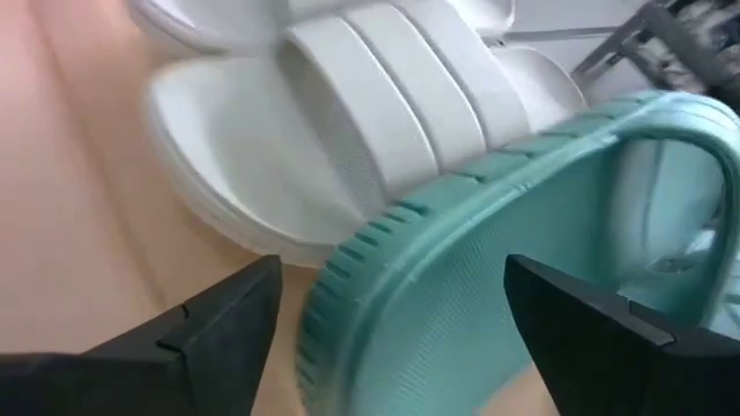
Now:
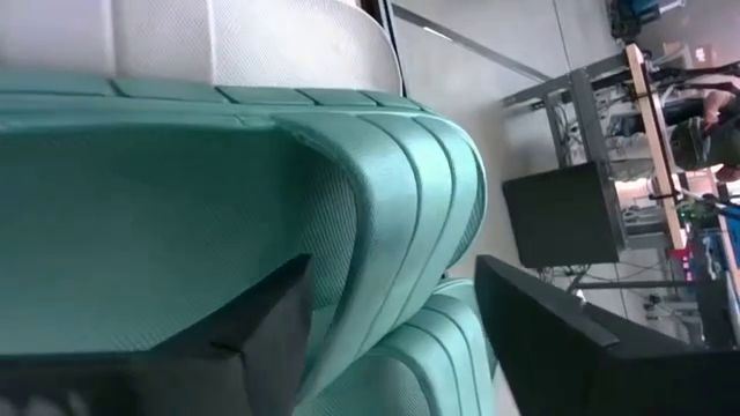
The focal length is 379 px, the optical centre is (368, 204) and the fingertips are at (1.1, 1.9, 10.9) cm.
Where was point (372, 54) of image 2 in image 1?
[542, 75]
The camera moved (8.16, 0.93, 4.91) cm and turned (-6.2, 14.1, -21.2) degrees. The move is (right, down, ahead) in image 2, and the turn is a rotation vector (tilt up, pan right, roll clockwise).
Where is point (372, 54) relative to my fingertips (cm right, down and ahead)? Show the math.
Same point in image 1: (542, 75)
Lens distortion: small
With the camera's turn undone = (542, 75) rotated by (6.2, -14.1, 21.2) degrees = (483, 95)
Shift in x = 483 - 372 = 111 px
Pixels from centre = 483 - 368 = 115 px
Depth = (focal length * move right - pixels from centre * move ahead) / shift = (379 * 8.16 - 115 * 4.91) / 111 = (3092.64 - 564.65) / 111 = 2527.99 / 111 = 22.8 cm
Right of the camera = (x - centre x) * depth / focal length = (372 - 368) * 22.8 / 379 = 0.2 cm
Down from the camera = (y - centre y) * depth / focal length = (54 - 204) * 22.8 / 379 = -9.0 cm
From the fingertips = (right, down, depth) - fingertips = (0.2, -9.0, 22.8) - (1.1, 1.9, 10.9) = (-0.9, -10.9, 11.9) cm
Would closing now pinch that exact spot? no
